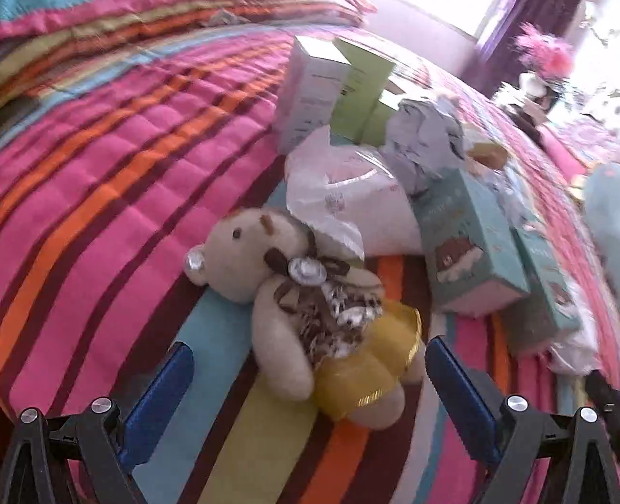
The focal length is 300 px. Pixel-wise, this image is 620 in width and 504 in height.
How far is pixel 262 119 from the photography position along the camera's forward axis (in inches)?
9.21

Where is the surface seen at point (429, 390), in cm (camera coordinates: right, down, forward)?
(6.2, 7.0, 13.1)

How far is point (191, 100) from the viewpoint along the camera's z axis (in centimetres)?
22.3

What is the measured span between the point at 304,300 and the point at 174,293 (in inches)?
2.46

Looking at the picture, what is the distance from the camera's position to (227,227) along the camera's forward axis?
117 millimetres

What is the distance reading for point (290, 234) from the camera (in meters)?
0.112

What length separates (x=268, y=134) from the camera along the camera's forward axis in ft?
0.731

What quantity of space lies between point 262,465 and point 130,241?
121 millimetres

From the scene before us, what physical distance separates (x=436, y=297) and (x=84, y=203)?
0.705ft

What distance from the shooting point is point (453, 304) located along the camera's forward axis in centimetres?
15.6

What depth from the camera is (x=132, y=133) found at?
0.177 m

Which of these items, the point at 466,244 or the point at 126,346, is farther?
the point at 466,244

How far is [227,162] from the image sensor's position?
18.6cm

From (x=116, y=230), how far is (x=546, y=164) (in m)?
1.074

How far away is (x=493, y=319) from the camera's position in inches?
7.04

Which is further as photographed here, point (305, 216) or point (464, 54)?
point (464, 54)

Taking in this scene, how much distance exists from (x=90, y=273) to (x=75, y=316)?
0.023 metres

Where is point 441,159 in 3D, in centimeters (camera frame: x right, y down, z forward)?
(8.6, -6.1, 17.3)

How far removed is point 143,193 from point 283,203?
8.5 cm

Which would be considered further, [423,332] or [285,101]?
[285,101]

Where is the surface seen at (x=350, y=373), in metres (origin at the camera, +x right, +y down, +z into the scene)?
(0.014, 0.041, 0.094)

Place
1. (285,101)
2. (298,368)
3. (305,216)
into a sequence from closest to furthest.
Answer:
(298,368)
(305,216)
(285,101)

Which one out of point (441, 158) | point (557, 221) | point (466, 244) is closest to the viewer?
point (466, 244)
